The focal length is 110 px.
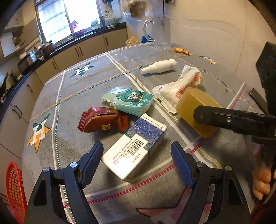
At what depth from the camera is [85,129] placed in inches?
5.05

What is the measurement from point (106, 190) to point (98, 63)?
0.402 metres

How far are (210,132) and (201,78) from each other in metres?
0.126

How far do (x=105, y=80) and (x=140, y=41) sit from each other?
792mm

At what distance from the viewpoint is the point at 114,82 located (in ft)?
0.812

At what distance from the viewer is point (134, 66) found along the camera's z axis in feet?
0.962

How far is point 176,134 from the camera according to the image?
0.146 meters

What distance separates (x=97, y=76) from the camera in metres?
0.280

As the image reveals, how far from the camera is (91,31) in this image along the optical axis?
1.243 metres

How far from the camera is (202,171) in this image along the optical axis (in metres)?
0.062

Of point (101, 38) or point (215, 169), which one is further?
point (101, 38)

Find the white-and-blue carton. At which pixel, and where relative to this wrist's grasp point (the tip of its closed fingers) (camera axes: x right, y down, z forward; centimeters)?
(136, 146), offset (-0.1, -0.1, -2.4)

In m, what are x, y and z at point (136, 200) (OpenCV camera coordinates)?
(-0.001, 0.100, 0.094)

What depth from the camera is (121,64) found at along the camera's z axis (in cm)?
31.2

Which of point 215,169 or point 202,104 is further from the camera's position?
point 202,104

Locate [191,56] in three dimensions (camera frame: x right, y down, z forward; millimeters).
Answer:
(208, -225, 327)

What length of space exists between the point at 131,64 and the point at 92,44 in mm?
1227

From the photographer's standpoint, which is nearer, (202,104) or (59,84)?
(202,104)
